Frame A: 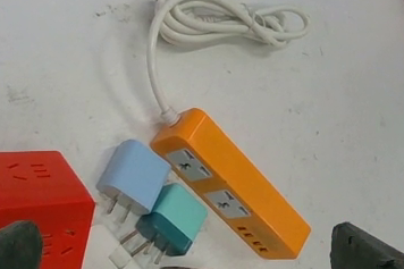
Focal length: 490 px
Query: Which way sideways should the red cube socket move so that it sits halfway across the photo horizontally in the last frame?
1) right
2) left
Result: 1) right
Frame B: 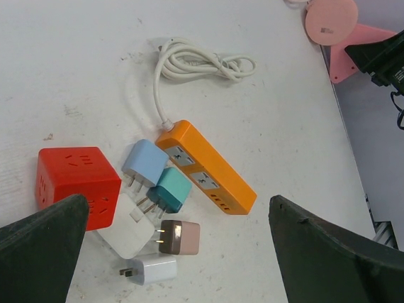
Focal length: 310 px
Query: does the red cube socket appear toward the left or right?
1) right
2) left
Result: 2) left
